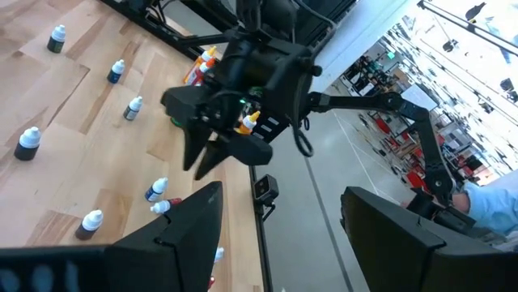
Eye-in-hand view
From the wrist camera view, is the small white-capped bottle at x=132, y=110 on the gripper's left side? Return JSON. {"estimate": true}
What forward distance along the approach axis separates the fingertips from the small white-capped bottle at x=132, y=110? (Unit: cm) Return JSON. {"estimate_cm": 33.2}
